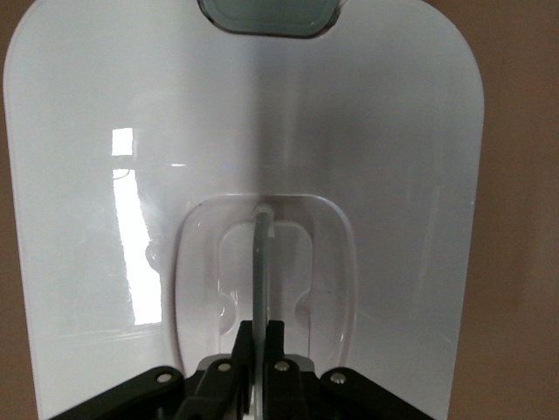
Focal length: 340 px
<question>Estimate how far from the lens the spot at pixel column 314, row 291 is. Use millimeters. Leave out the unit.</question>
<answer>194</answer>
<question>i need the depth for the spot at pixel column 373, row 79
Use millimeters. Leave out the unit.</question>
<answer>179</answer>
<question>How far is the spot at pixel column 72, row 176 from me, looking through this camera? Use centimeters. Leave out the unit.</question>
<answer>17.0</answer>
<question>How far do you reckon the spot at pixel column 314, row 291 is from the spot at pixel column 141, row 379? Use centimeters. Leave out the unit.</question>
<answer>10.7</answer>
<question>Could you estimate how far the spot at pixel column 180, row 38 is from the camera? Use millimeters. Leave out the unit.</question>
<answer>165</answer>
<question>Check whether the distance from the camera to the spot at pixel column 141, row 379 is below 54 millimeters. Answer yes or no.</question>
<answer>no</answer>
